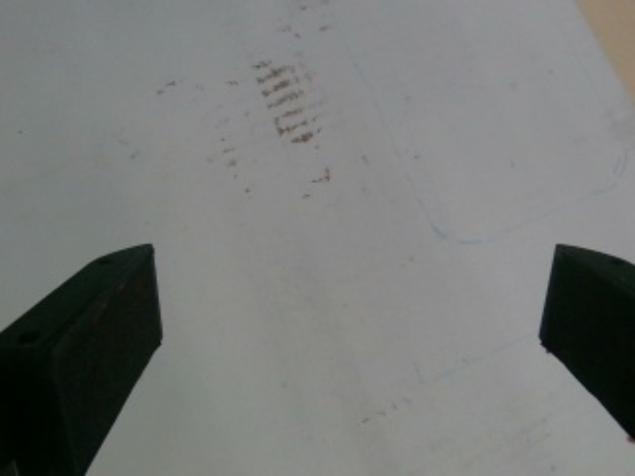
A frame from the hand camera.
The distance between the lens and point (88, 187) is 29 cm.
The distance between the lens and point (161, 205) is 30 cm.
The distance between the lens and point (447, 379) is 29 cm.
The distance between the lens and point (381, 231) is 31 cm.
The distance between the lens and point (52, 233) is 28 cm.
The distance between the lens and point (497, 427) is 29 cm.
